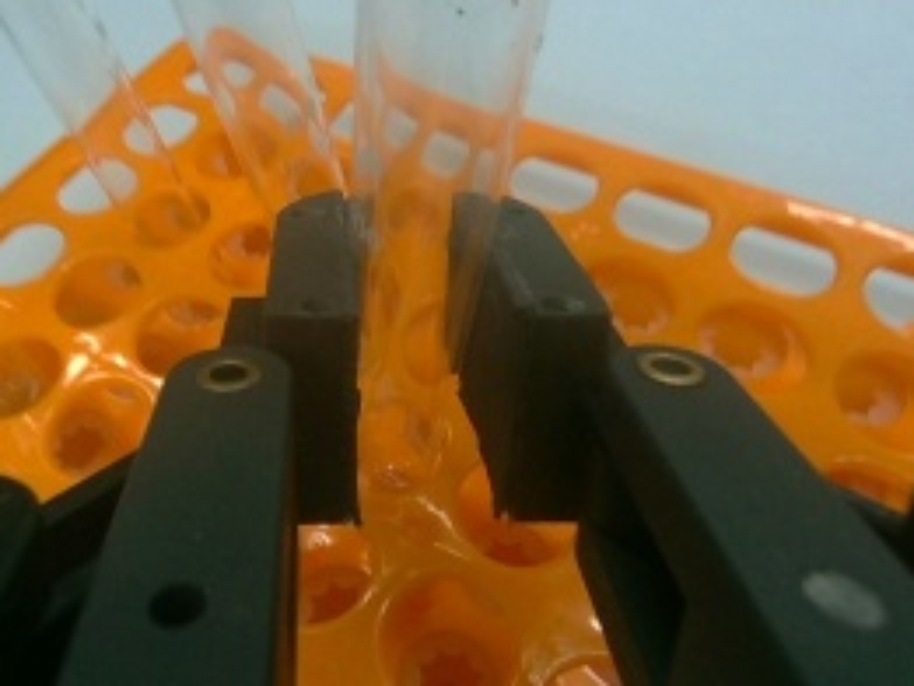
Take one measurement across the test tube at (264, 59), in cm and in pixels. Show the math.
Actual size: about 1.4 cm
Edges: (209, 80), (301, 46)
Size in pixels = sqrt((301 - 209)^2 + (80 - 46)^2) = 98 px
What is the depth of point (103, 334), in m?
0.14
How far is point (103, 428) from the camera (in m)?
0.13
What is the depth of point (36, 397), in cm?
13.9
